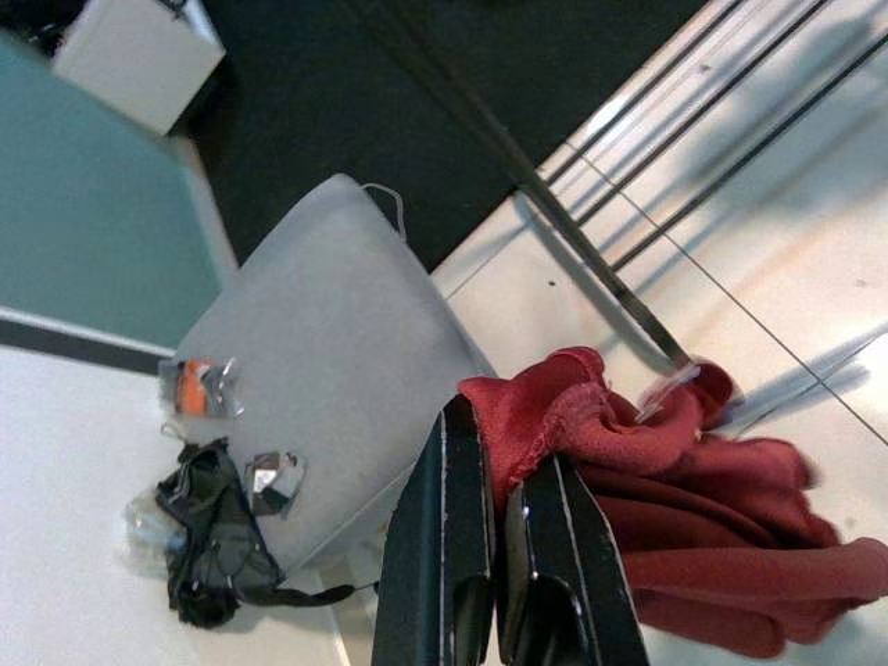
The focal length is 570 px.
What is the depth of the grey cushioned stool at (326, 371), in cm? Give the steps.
Real size ≈ 44.6 cm
Edges: (229, 445), (436, 290)
Apparent size = sqrt((436 - 229)^2 + (445 - 290)^2) = 259 px
Depth = focal length * real size / apparent size = 570 * 44.6 / 259 = 98.2 cm
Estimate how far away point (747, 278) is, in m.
0.93
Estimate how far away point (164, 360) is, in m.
1.22
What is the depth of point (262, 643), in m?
0.97
